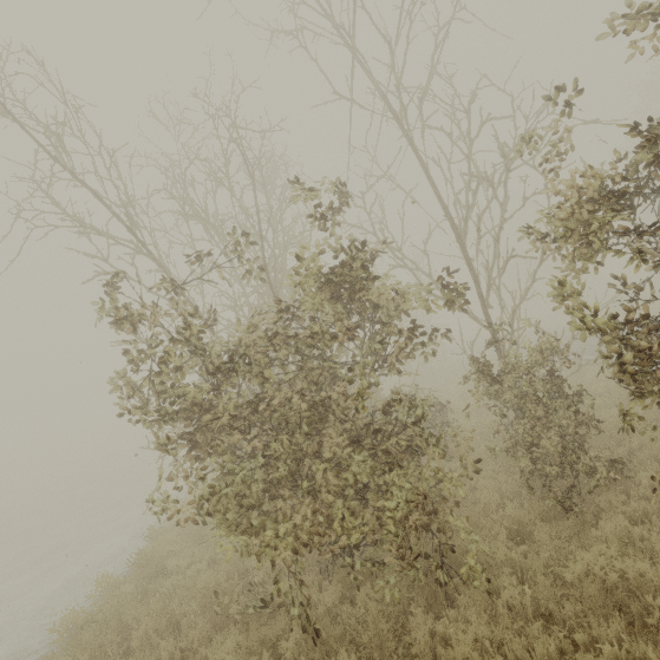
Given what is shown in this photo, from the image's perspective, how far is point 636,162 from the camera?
2.93 metres

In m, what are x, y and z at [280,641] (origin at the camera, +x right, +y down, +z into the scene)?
(-0.67, 4.28, 5.25)

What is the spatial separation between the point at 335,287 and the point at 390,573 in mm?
4029

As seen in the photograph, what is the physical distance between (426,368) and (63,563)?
722 inches

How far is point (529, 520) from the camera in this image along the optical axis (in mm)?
6080

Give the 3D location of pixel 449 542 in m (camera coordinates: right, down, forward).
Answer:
(1.52, 2.69, 4.78)

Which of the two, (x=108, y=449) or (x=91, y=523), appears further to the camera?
(x=108, y=449)

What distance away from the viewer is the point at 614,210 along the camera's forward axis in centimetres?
328

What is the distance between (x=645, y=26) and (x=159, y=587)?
10910 millimetres

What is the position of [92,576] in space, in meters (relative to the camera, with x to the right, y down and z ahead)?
(-6.77, 7.06, 11.05)

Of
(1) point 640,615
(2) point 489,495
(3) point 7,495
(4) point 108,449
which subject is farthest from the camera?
(4) point 108,449

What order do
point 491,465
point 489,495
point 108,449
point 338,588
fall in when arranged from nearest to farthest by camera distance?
point 338,588 → point 489,495 → point 491,465 → point 108,449

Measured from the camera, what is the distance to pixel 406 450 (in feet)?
17.7

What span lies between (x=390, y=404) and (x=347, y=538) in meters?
1.87

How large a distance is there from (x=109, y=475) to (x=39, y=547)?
14502 millimetres

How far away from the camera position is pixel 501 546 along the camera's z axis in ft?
17.9

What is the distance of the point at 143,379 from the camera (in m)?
4.86

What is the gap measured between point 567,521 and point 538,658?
213cm

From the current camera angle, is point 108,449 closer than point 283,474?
No

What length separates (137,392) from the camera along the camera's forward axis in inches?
199

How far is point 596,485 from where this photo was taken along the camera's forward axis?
17.7 ft

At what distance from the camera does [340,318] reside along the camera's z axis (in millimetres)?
4598

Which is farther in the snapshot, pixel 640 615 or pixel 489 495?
pixel 489 495
